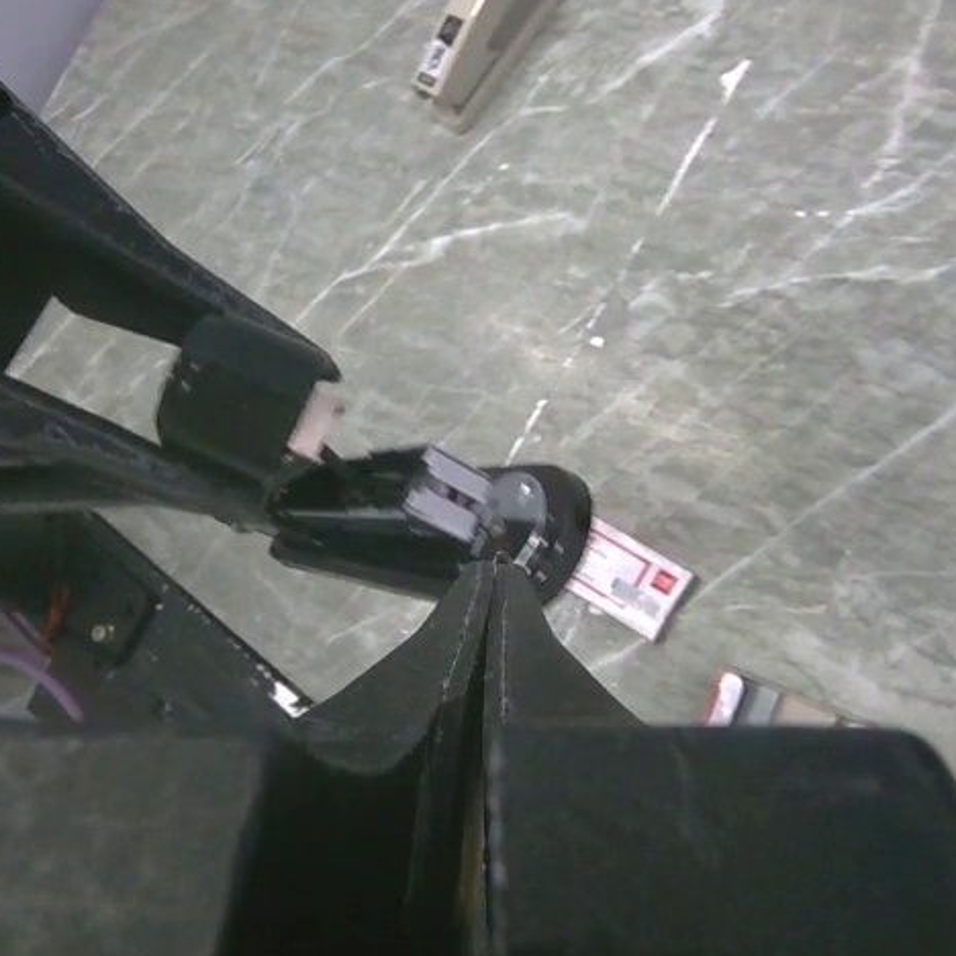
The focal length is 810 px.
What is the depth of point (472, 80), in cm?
47.4
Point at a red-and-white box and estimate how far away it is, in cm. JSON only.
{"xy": [624, 579], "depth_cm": 39.5}
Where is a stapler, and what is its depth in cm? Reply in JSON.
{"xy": [489, 31], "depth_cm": 46.0}
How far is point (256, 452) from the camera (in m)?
0.150
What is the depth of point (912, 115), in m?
0.397
